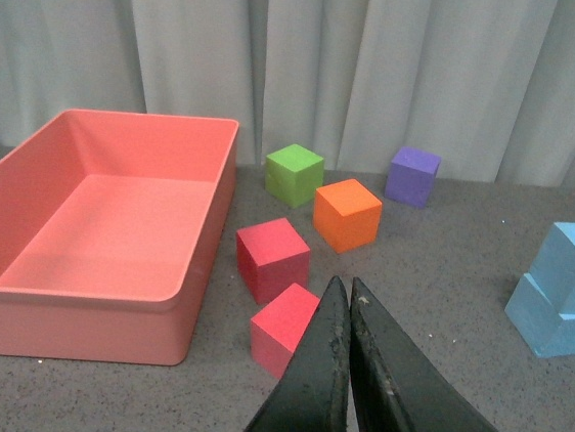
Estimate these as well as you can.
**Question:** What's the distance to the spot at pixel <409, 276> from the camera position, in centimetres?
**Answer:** 48.3 cm

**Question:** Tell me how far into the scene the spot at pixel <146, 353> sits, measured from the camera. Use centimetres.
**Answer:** 35.8 cm

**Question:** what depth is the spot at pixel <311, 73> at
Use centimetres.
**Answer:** 58.5 cm

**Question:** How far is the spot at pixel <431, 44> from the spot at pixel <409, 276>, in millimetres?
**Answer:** 333 mm

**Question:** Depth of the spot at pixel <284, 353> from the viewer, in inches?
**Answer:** 13.1 in

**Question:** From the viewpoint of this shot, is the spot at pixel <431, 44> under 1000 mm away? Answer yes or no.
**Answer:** yes

